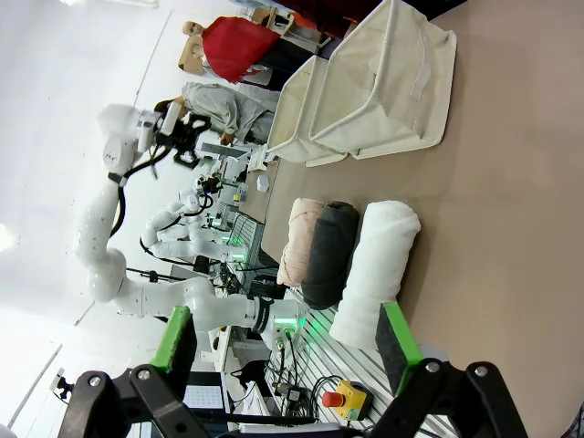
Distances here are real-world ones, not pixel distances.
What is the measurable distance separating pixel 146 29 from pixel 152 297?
5022mm

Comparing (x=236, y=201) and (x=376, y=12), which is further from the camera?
(x=236, y=201)

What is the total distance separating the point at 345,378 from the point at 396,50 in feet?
2.414

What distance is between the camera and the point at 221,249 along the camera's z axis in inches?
87.41

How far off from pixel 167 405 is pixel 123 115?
2.705ft

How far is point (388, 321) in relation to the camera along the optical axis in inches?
4.80

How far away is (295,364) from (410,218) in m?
0.791

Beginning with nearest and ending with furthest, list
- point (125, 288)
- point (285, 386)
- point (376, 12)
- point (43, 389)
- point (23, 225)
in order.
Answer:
point (376, 12), point (125, 288), point (285, 386), point (43, 389), point (23, 225)

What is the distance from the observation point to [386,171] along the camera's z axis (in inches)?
23.08

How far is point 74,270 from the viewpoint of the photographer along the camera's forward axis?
4.396m

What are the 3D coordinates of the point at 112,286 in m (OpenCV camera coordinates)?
(-0.520, 0.177, 0.851)

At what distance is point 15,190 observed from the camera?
3.846 meters

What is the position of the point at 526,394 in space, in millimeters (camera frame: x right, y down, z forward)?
(230, 166, 237)

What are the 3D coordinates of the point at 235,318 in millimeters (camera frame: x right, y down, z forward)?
(-187, 303, 1050)

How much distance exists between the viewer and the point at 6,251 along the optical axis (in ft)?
12.666

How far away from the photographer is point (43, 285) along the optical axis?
4.177 m

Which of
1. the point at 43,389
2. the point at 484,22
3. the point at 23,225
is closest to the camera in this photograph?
the point at 484,22

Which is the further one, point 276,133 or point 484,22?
point 276,133

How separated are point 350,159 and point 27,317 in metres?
4.887

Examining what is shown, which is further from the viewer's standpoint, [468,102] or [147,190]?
[147,190]

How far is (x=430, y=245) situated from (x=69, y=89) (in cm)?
551.0

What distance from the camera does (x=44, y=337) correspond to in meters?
3.244

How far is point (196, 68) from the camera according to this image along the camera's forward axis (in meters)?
4.659
